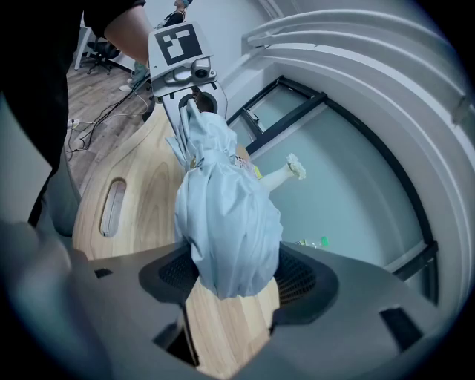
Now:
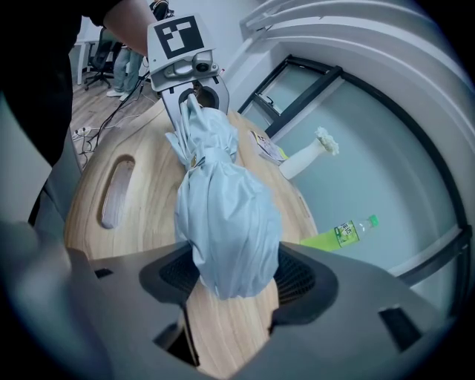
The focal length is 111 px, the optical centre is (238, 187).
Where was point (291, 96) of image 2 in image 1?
[276, 116]
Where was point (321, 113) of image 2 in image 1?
[301, 135]
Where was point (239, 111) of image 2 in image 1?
[226, 123]
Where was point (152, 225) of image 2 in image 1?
[140, 236]
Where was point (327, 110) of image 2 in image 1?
[306, 134]
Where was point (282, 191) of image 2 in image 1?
hidden
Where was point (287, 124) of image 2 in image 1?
[268, 143]
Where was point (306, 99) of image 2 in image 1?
[289, 121]
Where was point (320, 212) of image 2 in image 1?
[290, 226]
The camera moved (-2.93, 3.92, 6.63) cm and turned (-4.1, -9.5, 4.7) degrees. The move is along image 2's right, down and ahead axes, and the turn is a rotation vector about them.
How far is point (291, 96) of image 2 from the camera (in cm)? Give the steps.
In image 1: (276, 116)
Lens distortion: too large to triangulate
Depth by eye ≈ 104.0 cm
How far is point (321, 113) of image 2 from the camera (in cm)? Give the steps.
In image 1: (301, 135)
Lens distortion: too large to triangulate
Depth by eye ≈ 79.0 cm
